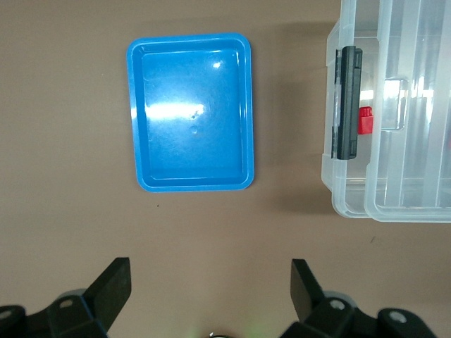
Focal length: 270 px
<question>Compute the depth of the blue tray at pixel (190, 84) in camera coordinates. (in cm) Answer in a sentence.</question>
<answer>Seen from the camera, the blue tray at pixel (190, 84) lies at a depth of 60.4 centimetres.</answer>
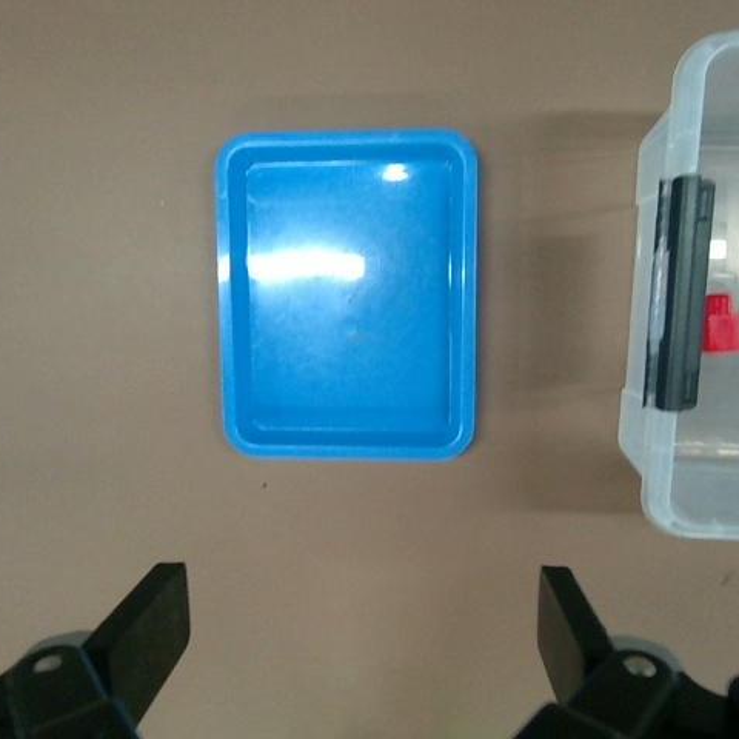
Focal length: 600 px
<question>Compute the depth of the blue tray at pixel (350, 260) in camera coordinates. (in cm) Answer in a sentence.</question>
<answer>Seen from the camera, the blue tray at pixel (350, 260) lies at a depth of 62.8 centimetres.</answer>
